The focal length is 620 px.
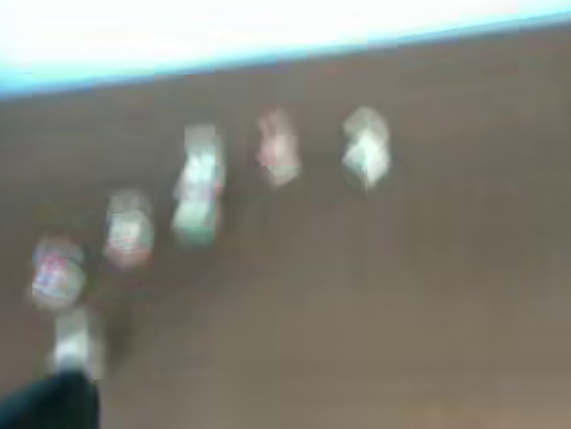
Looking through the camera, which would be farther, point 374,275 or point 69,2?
point 69,2

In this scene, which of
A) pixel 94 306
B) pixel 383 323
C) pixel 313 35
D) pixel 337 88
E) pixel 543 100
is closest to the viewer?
pixel 383 323

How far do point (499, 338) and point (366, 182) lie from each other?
0.197m

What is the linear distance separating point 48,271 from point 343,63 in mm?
362

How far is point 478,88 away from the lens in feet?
2.004

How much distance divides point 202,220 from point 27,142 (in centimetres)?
26.8

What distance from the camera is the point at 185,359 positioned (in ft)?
1.835

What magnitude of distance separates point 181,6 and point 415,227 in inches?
15.01

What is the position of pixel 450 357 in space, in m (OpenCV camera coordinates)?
(0.132, 0.114, 0.486)

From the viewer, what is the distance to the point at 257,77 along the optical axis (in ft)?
2.333

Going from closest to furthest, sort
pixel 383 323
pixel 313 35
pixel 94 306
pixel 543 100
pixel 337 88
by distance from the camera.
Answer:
pixel 383 323
pixel 543 100
pixel 94 306
pixel 337 88
pixel 313 35

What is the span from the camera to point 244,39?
75.1cm

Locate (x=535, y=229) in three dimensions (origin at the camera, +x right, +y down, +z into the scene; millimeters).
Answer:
(219, 14, 515)

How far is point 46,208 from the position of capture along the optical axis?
2.295 feet

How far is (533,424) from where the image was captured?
1.451 ft

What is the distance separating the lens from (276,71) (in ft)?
2.317

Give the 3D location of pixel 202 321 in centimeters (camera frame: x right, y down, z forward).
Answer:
(-7.0, 9.3, 57.4)

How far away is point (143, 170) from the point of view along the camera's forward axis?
688mm

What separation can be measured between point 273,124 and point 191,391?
0.268m

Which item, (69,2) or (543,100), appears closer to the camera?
(543,100)

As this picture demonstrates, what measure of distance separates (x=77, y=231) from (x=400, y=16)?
16.41 inches

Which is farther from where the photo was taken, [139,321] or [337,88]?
[337,88]

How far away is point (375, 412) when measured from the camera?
1.589ft
